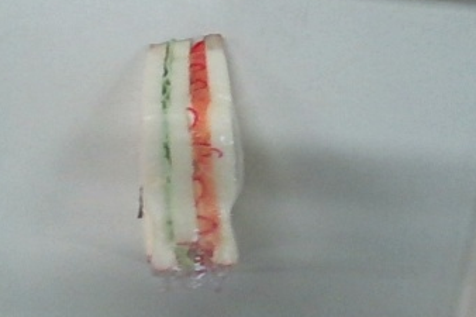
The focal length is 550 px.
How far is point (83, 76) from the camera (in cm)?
34.4
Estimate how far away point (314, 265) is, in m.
0.373
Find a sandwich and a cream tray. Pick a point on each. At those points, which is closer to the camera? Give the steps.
Sandwich: at (192, 157), depth ≈ 31.3 cm
Cream tray: at (372, 186), depth ≈ 35.8 cm
Depths: 31.3 < 35.8
Closer: sandwich
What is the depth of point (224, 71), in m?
0.326
